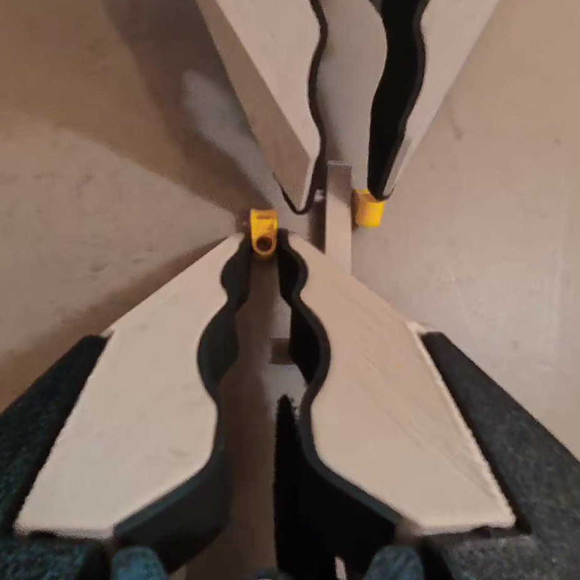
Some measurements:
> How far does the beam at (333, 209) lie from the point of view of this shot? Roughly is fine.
~16 centimeters
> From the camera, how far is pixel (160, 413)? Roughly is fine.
~8 centimeters
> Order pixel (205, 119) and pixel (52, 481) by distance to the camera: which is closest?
pixel (52, 481)
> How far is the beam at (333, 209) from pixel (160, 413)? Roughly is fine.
~10 centimeters
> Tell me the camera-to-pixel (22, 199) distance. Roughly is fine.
~15 centimeters
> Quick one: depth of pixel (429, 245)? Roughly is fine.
~17 centimeters
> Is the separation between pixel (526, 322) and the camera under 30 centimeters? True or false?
true
